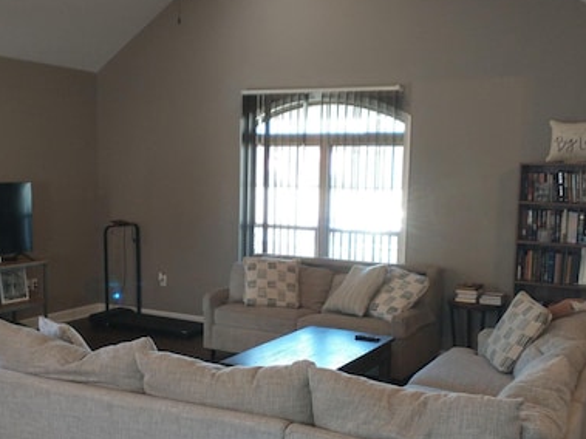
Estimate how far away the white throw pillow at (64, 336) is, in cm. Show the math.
Endpoints: (37, 327), (90, 347)
Physical span ~ 28.1 cm
Span in the image = sqrt((90 - 37)**2 + (347 - 327)**2) = 57 px
Focal length ~ 760 px
Depth = focal length * physical span / span in the image = 760 * 28.1 / 57 = 374.7 cm
